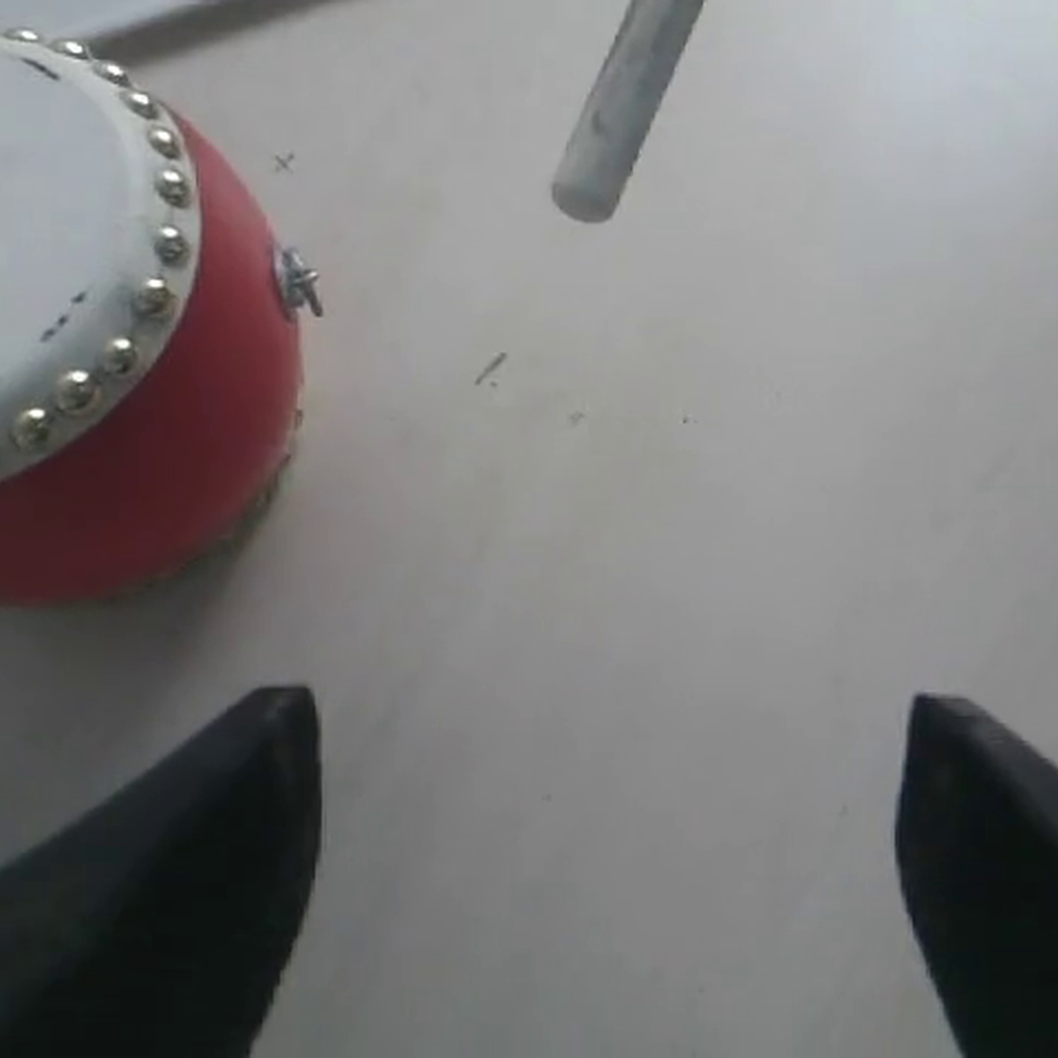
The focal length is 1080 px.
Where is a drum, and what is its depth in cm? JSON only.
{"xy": [109, 296], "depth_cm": 23.0}
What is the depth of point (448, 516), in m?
0.323
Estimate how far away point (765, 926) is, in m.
0.283
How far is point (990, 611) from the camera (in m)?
0.311
